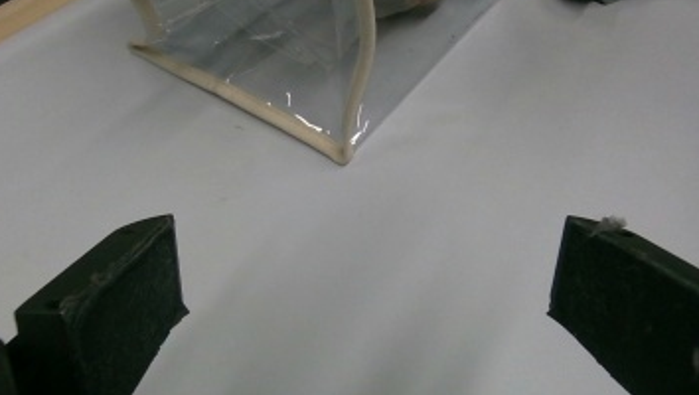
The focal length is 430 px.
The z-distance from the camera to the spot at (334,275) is 23 cm.
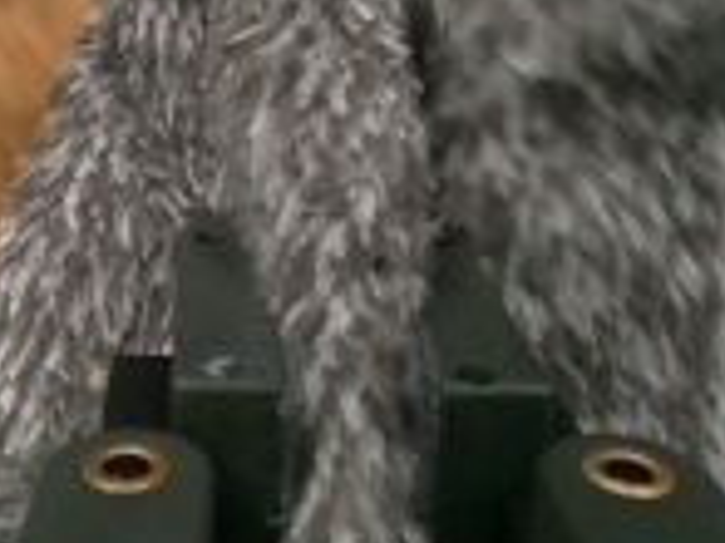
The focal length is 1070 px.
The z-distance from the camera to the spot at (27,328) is 11 cm.
